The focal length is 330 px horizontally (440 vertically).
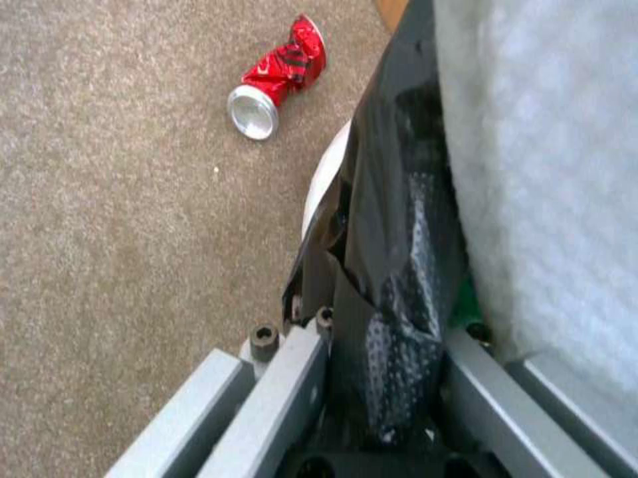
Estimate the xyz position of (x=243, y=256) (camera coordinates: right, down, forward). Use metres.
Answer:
(-0.076, 0.015, 0.330)

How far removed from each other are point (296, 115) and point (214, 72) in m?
0.101

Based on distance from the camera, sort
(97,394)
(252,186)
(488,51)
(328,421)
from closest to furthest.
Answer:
(488,51), (328,421), (97,394), (252,186)

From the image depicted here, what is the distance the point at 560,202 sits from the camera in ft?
0.219

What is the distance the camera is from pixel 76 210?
30.3 centimetres

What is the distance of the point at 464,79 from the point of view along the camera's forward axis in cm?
6.6

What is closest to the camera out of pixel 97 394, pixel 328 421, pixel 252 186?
pixel 328 421

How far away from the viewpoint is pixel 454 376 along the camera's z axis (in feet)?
0.256

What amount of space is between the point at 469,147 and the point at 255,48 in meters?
0.376

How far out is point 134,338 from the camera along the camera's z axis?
29.0cm

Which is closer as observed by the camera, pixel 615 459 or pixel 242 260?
pixel 615 459

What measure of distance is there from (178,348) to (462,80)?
11.68 inches

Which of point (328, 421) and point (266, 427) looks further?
point (328, 421)

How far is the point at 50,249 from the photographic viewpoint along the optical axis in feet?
0.953

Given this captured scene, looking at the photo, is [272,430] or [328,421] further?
[328,421]

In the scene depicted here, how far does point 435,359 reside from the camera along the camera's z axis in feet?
0.244

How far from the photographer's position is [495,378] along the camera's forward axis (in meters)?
0.074

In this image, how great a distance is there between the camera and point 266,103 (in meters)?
0.323

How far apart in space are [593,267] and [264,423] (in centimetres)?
7.5

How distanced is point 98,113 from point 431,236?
0.371 metres

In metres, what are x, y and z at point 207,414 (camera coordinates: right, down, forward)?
(-0.023, 0.028, 0.067)

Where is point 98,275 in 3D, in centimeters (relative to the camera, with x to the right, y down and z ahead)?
(-20.2, 2.6, 29.5)
